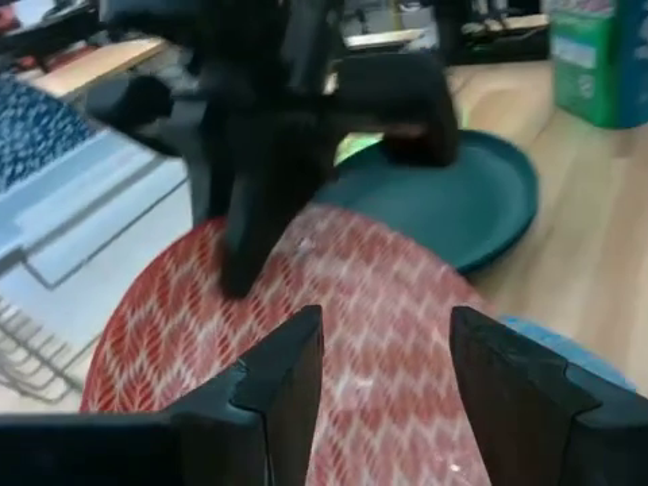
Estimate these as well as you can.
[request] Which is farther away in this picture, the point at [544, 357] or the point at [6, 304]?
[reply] The point at [6, 304].
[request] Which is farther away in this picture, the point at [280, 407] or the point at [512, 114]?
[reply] The point at [512, 114].
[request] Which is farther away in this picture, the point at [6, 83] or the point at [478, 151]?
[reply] The point at [6, 83].
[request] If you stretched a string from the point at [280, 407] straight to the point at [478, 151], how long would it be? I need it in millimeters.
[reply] ~367 mm.
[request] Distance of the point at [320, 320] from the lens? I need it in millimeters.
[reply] ~99 mm.
